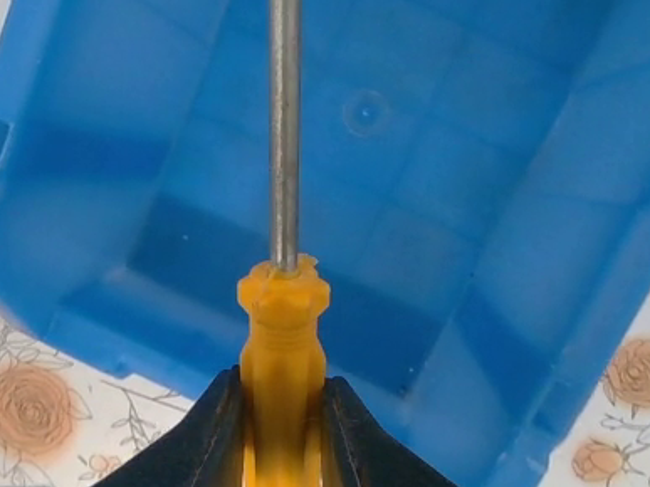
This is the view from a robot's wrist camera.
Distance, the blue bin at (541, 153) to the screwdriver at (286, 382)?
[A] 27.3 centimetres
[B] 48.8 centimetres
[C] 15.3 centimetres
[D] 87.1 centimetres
C
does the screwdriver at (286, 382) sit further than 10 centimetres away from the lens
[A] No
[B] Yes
B
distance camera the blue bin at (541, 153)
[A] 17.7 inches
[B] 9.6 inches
B
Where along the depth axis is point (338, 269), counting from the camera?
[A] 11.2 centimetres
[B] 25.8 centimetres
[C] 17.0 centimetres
B
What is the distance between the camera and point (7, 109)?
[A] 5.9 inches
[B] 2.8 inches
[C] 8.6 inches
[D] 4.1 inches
A
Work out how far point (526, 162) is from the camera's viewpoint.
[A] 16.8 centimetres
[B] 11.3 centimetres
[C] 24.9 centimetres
C
